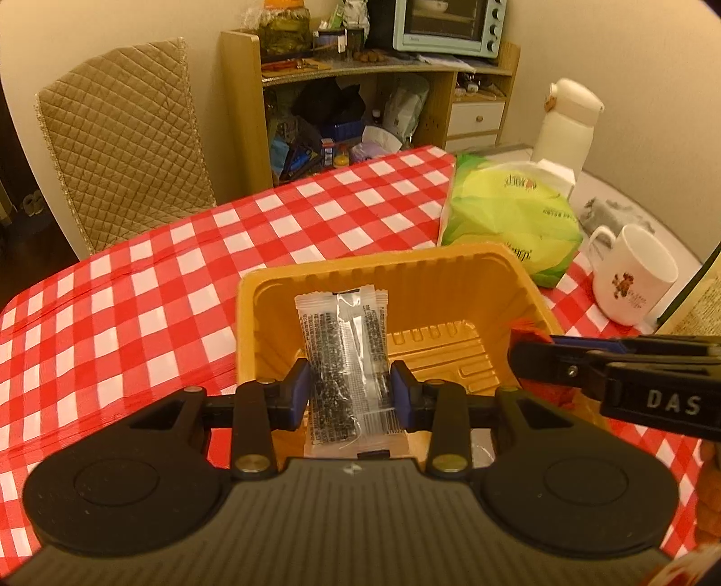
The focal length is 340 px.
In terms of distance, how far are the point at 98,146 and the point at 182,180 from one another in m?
0.279

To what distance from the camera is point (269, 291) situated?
0.745 feet

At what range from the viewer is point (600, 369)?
10.5 cm

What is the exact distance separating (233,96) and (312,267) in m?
0.881

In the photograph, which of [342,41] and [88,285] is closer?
[88,285]

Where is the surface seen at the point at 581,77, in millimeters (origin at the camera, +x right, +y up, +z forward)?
(716, 645, 712)

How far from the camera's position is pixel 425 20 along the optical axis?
2.468 ft

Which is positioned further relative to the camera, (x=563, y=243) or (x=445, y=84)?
(x=445, y=84)

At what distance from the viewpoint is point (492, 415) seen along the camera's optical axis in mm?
87

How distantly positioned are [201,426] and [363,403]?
0.252 ft

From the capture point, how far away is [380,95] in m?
1.138

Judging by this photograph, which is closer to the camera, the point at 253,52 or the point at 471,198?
the point at 471,198

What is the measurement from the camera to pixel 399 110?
1.030 metres

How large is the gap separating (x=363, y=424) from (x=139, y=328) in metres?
0.242

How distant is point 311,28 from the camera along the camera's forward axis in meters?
0.863

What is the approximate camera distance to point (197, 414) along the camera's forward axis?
78mm

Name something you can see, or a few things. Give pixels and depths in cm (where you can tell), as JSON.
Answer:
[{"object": "clear black-printed sachet", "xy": [342, 352]}, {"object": "empty ribbed yellow plastic tray", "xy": [455, 275], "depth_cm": 25.7}]

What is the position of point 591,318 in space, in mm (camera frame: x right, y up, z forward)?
(253, -36, 287)
